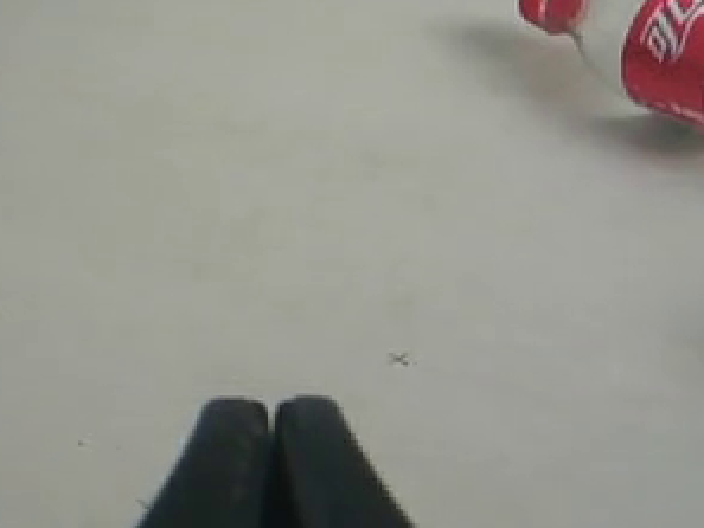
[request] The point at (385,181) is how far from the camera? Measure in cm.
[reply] About 53.6cm.
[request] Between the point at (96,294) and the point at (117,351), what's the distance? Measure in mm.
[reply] About 42mm.
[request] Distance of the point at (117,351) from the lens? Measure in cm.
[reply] About 47.7cm.
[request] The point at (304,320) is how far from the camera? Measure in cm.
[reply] About 47.2cm.
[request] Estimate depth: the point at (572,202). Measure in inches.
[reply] About 19.8in.
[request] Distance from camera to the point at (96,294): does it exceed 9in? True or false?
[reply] True.
